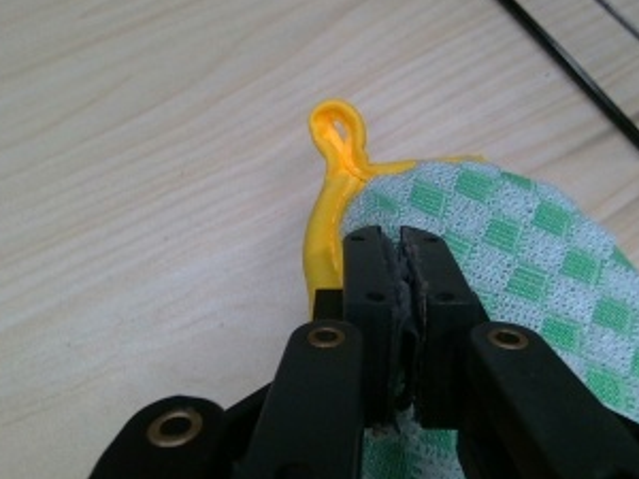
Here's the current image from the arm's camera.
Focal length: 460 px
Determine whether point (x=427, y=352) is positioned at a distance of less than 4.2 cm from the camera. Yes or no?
No.
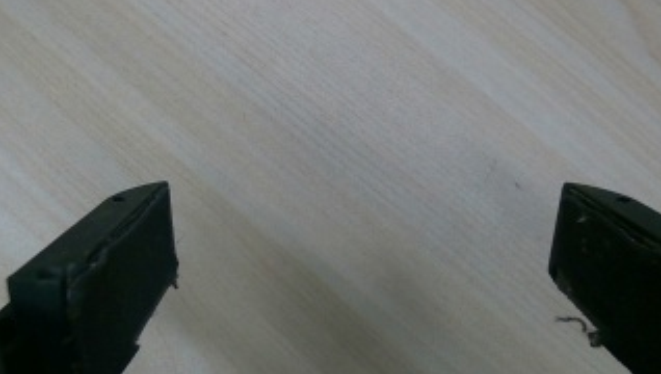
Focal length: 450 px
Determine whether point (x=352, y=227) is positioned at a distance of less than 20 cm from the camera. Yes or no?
Yes.
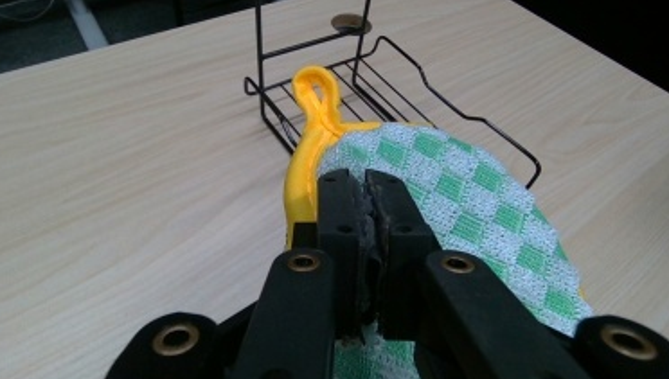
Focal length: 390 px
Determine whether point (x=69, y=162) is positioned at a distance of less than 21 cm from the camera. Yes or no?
No.
